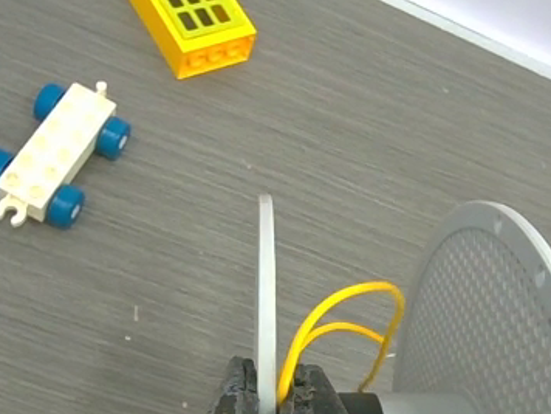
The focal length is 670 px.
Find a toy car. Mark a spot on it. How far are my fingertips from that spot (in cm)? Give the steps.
Where the fingertips would meet: at (278, 382), depth: about 14.9 cm
Toy car: at (30, 174), depth: about 41.5 cm
Ahead = object depth - fingertip depth = 41.5 - 14.9 = 26.6 cm
Right of the fingertips: about -16.0 cm
Down from the fingertips: about -9.6 cm
Straight-line distance = sqrt(ahead^2 + right^2 + down^2) = sqrt(26.6^2 + (-16.0)^2 + (-9.6)^2) = 32.5 cm
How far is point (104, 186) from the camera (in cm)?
46.0
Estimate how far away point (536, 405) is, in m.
0.15
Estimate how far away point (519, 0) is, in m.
0.61
